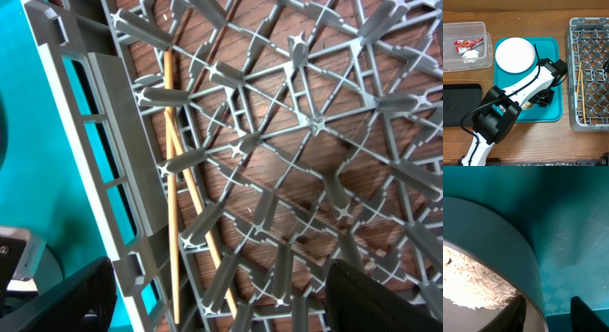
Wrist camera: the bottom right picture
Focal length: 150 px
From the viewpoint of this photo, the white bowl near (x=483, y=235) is 62 millimeters away.
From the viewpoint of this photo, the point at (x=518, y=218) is 91 millimeters away.
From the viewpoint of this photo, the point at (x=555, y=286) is 123 millimeters away.
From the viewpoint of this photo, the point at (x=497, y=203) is 89 millimeters away.
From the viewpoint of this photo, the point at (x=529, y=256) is 82 millimeters away.
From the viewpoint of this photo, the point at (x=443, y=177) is 87 millimeters away.
